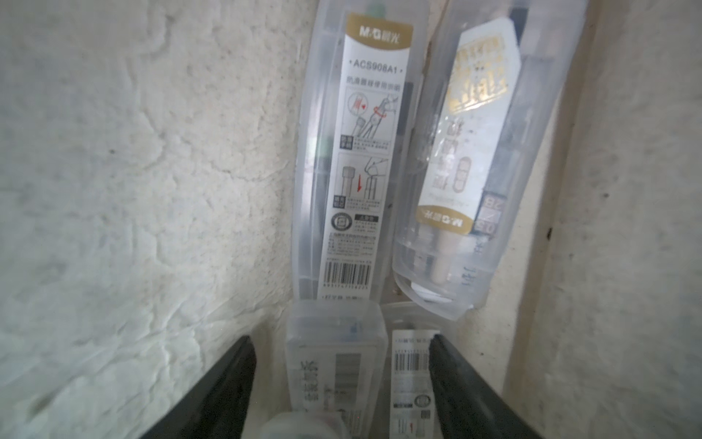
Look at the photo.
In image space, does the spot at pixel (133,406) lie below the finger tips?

Yes.

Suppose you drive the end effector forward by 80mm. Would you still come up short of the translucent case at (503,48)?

No

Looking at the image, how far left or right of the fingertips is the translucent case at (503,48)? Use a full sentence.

Measured left/right from the fingertips, the translucent case at (503,48) sits 53mm to the right.

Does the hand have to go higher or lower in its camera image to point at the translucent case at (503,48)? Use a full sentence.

To be aimed dead at the translucent case at (503,48), I should move in my camera view up.

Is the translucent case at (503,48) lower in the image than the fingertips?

No.

